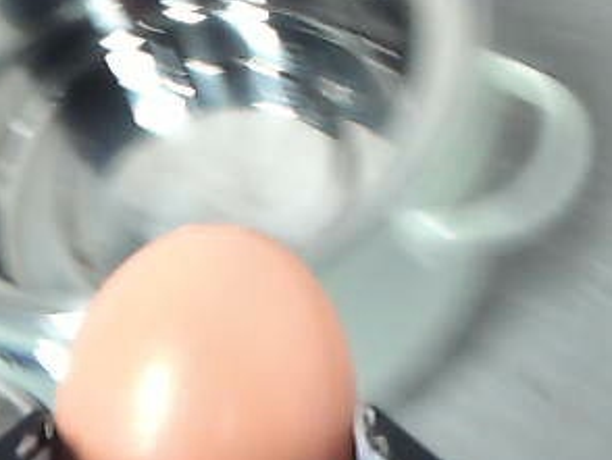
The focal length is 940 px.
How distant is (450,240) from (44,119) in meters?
0.230

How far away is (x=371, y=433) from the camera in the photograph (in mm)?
123

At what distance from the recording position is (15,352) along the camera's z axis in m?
0.298

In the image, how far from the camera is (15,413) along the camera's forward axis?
0.323 m

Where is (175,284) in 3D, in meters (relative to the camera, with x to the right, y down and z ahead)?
(-0.017, 0.007, 0.119)

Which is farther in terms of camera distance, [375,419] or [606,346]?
[606,346]

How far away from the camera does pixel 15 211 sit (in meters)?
0.417

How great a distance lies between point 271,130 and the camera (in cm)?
45.5

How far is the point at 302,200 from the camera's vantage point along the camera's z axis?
1.389 feet

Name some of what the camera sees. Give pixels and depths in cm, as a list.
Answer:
- reddish-brown egg (200,423): 10.8 cm

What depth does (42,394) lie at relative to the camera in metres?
0.314

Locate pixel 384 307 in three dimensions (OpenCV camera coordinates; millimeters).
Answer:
(26, 26, 318)

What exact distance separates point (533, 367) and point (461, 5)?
0.510 ft

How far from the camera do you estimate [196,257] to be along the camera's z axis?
0.401 ft

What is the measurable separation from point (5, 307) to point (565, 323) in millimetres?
231

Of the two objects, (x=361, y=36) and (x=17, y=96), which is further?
(x=17, y=96)

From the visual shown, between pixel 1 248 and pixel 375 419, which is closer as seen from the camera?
pixel 375 419
